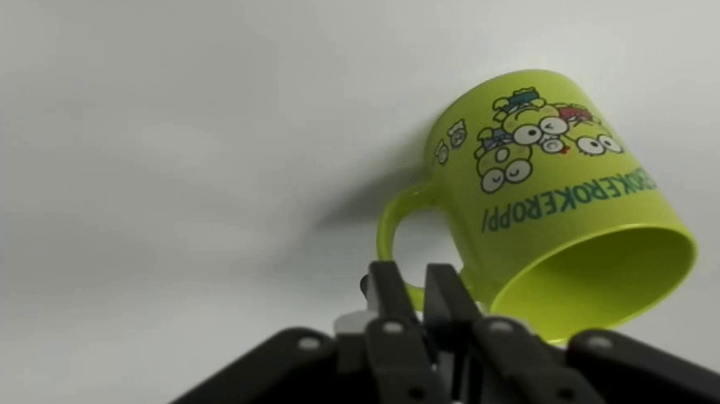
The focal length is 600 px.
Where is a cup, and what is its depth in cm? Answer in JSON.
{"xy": [553, 205], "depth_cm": 22.7}
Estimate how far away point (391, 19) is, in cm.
24.4
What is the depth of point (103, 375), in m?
0.430
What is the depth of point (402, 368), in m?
0.106
